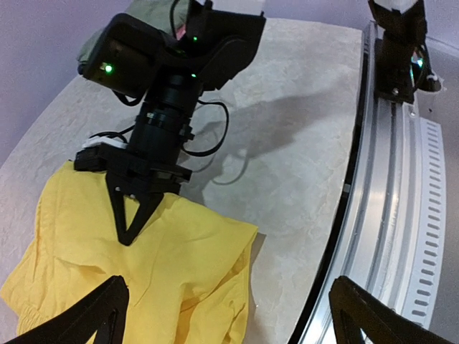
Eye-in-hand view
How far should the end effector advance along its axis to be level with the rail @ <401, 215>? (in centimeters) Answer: 11.8
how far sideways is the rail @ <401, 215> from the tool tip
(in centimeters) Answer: right: 19.3
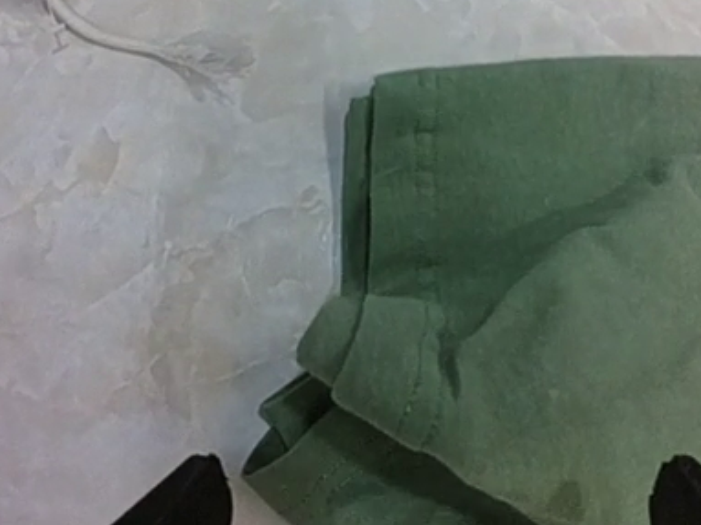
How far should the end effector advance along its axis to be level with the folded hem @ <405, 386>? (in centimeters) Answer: 4.6
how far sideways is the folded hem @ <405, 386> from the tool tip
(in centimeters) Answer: left: 0.8
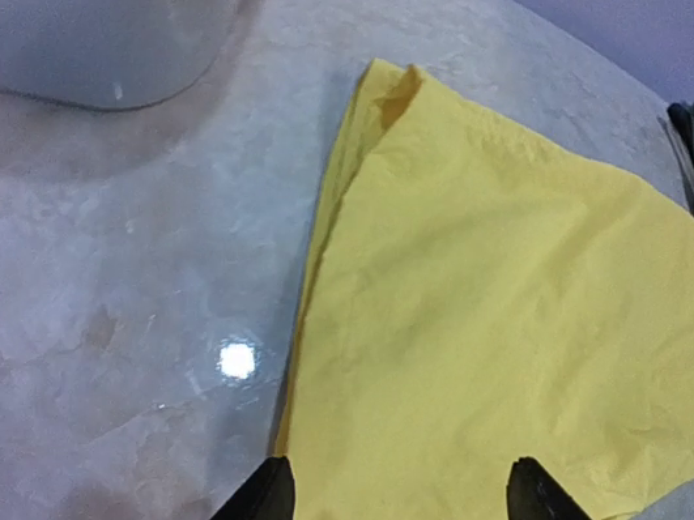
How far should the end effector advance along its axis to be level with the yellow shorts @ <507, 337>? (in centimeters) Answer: 15.6
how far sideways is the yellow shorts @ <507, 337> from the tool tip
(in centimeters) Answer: right: 6.5
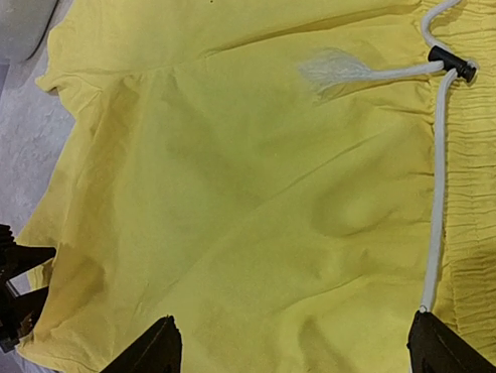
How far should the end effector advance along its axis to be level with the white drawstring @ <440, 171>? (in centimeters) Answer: 6.7
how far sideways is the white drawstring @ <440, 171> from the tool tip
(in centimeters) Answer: right: 6.6
